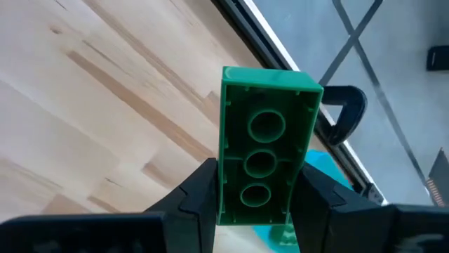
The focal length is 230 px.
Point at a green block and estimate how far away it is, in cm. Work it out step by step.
Location: (270, 97)
Endpoints: (220, 145), (306, 150)
Span in the image = √((306 − 220)² + (150 − 145)²) = 86 px
Physical span ≈ 3.1 cm
Depth = focal length × physical span / span in the image = 230 × 3.1 / 86 = 8.3 cm
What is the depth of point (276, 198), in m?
0.10
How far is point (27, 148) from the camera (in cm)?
18.1
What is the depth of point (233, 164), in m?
0.10
